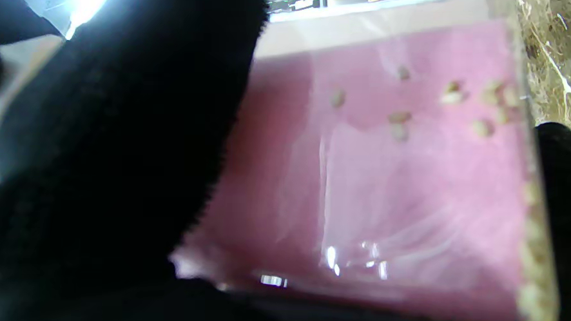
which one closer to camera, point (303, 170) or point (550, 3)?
point (303, 170)

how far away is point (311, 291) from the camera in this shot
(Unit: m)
0.066 m

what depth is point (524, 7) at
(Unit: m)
0.378 m

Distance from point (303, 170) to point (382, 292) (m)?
0.029 m

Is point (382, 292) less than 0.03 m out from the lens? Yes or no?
no

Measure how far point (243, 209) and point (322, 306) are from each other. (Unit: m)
0.026 m

